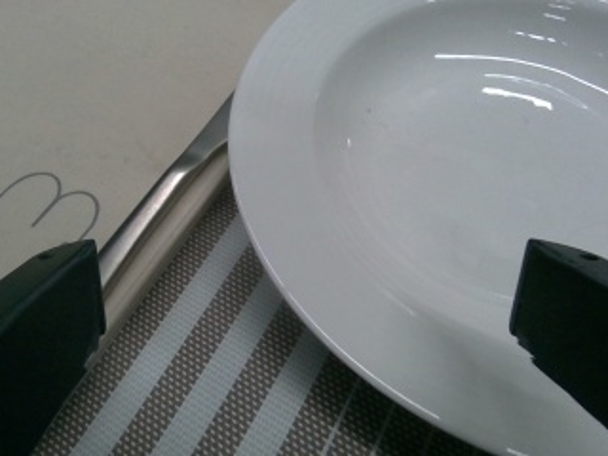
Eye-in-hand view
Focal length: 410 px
**How far does the camera sit from the surface at [306, 375], in cm?**
Roughly 13.7 centimeters

**How far back from the lens is the utensil handle located at [168, 194], in cm?**
Roughly 16.3 centimeters

**Please tell me the depth of the plate located at [436, 190] as seen from the camera. Measure in cm.**
Roughly 16.4 centimeters

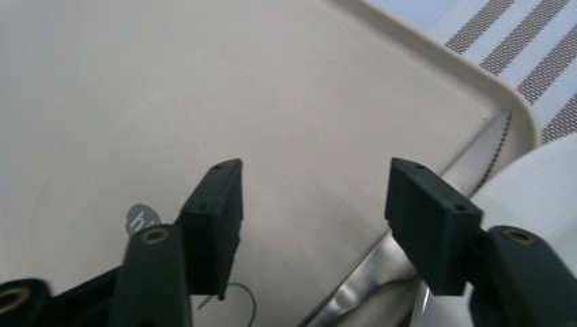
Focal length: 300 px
**How far does the camera sit from the surface at [562, 233], in cm?**
Roughly 10.9 centimeters

**How far back from the lens is the beige tray located at [204, 87], in cm?**
Roughly 18.5 centimeters

**Please tell me the depth of the surface at [237, 121] as seen from the camera. Measure in cm.**
Roughly 17.3 centimeters

